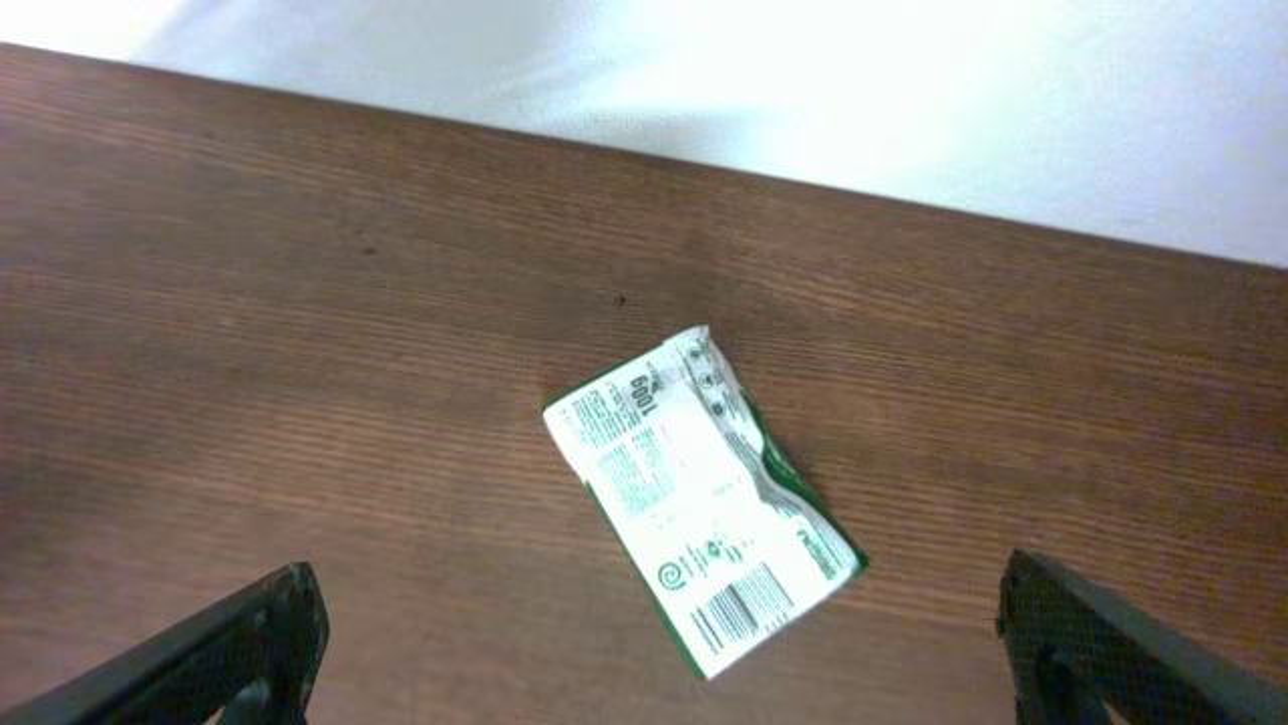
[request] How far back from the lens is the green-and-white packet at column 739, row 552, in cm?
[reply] 17.4 cm
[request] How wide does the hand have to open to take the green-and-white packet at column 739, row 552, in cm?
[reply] 5.1 cm
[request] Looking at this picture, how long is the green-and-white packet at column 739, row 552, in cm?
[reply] 8.2 cm
